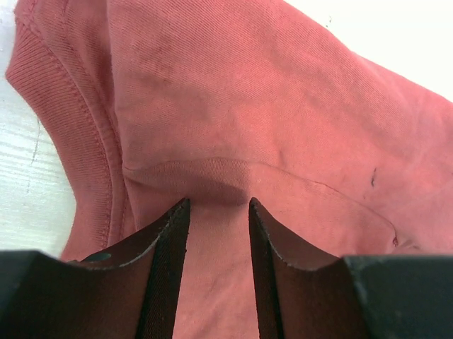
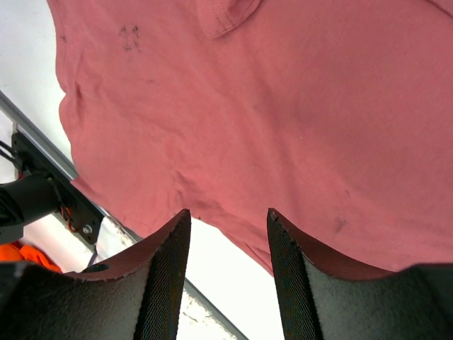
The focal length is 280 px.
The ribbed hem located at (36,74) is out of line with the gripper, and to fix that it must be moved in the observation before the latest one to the right.
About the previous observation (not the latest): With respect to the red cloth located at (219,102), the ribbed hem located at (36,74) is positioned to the left in the frame.
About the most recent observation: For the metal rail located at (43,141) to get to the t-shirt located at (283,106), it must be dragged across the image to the right.
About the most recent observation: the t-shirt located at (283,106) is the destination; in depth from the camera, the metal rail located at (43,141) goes closer
